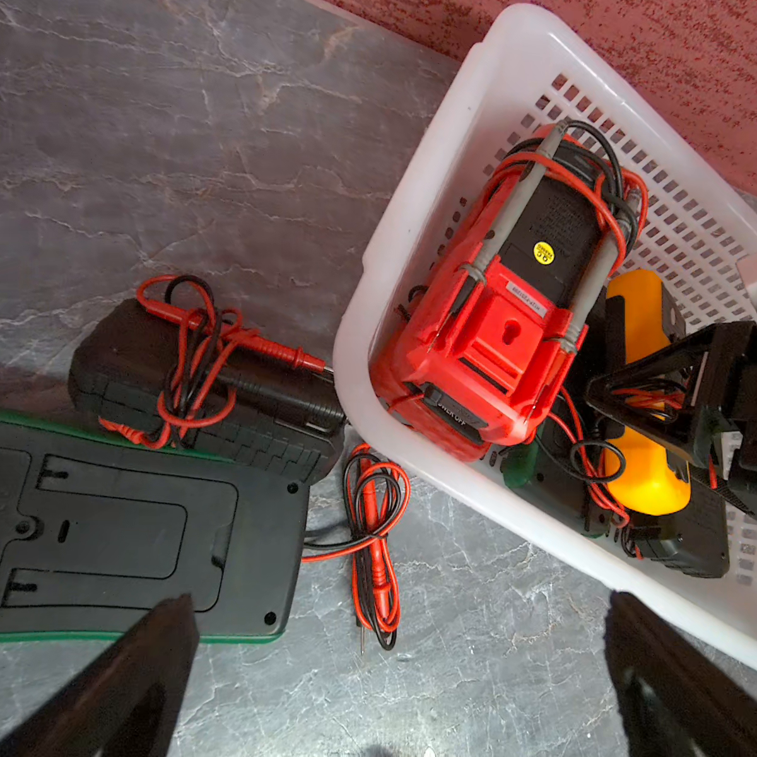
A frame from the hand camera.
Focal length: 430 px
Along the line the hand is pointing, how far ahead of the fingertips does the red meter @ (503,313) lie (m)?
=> Still 0.133 meters.
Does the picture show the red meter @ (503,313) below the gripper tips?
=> No.
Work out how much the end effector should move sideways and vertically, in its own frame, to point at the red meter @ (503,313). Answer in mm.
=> Shift 51 millimeters right and 20 millimeters up.
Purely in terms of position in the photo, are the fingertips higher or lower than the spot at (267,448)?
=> In the photo, the fingertips appear lower than the spot at (267,448).
